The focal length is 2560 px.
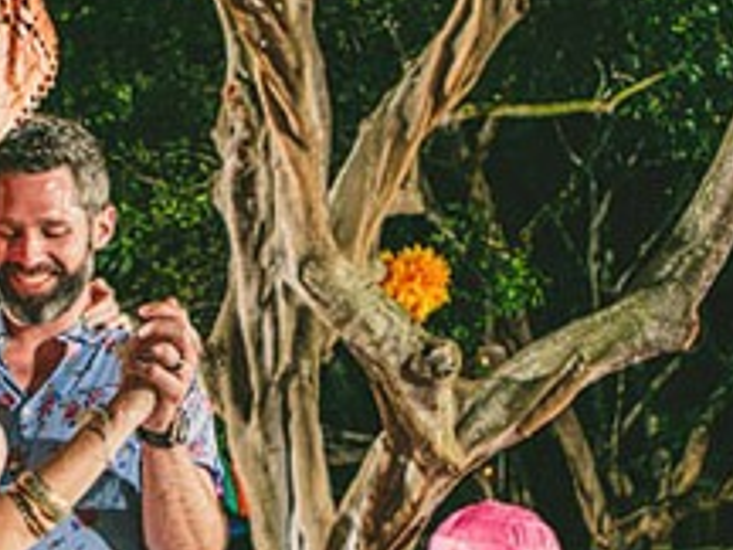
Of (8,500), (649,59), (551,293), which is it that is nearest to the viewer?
(8,500)

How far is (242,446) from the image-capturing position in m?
10.5

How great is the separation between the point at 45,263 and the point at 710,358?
70.1 feet

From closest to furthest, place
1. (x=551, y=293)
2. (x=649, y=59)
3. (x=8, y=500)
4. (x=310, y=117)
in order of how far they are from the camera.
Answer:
(x=8, y=500), (x=310, y=117), (x=649, y=59), (x=551, y=293)

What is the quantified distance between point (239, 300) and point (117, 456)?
6.29m

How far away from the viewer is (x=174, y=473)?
4111 mm

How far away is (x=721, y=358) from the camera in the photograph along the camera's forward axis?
76.5 ft

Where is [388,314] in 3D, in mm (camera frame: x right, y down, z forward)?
(80, 141, 9237)

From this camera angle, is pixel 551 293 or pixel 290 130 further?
pixel 551 293

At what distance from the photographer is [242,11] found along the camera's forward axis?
9138 mm

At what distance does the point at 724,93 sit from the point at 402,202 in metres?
3.55

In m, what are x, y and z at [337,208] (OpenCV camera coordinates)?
(-0.11, -0.26, 10.08)

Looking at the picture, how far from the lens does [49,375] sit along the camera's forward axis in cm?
436

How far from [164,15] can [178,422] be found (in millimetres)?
11521

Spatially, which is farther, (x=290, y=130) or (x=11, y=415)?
(x=290, y=130)

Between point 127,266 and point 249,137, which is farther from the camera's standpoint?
point 127,266

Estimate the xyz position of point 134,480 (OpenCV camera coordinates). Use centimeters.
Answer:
(-39, 34, 429)

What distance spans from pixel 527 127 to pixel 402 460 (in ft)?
44.0

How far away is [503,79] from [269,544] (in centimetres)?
636

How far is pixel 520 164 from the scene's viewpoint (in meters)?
23.6

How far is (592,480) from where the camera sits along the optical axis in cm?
2366

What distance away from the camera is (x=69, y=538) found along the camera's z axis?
4302mm

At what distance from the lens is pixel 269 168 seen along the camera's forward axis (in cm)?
1021
